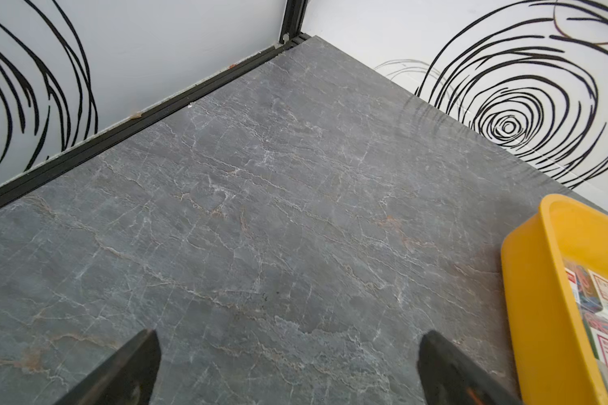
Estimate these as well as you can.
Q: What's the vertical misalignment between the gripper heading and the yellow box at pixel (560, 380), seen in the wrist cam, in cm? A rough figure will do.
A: 11 cm down
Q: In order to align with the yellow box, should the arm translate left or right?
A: Right
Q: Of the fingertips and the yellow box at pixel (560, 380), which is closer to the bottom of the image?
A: The yellow box at pixel (560, 380)
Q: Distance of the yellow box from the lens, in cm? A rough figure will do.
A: 19 cm
